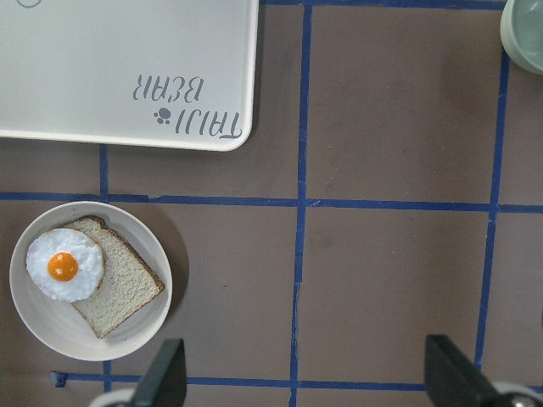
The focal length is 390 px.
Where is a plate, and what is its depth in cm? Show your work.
Pixel: (53, 321)
Endpoints: (10, 281), (171, 281)
Apparent size = 171 − 10 = 161 px
True size ≈ 19.6 cm
Distance = focal length × true size ÷ apparent size = 390 × 19.6 ÷ 161 = 47.5 cm
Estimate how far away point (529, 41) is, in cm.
44.5
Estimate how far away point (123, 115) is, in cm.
47.6
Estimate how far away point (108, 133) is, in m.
0.479
